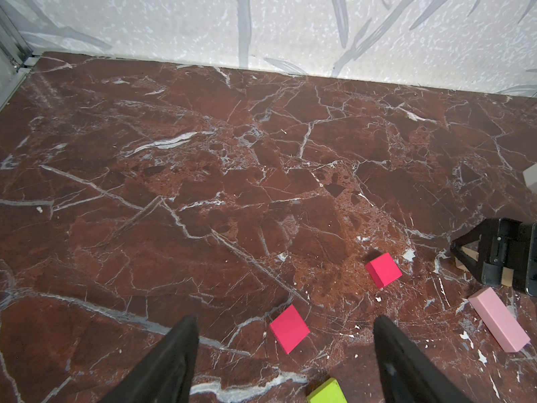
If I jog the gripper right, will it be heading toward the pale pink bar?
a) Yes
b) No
a) Yes
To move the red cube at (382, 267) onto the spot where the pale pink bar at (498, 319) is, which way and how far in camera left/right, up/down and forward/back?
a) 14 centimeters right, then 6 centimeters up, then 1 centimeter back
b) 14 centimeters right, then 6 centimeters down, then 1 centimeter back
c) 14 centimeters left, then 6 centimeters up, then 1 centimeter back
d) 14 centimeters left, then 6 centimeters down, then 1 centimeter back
b) 14 centimeters right, then 6 centimeters down, then 1 centimeter back
